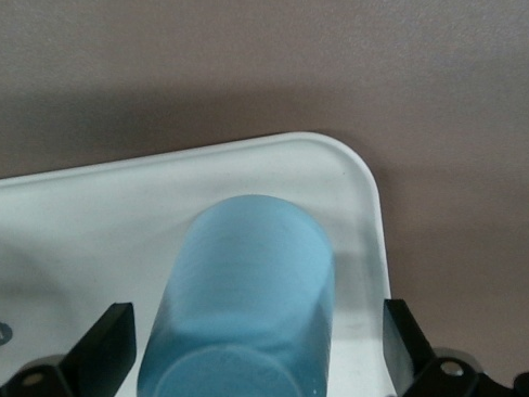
> how far is the light blue handleless tumbler seen at (239, 337) off the gripper centerline, left or right (cm)?
0.3 cm to the left.
> Need depth of the light blue handleless tumbler seen at (239, 337) from the camera.
A: 19.9 cm
B: 11.4 cm
C: 6.5 cm
D: 3.7 cm
B
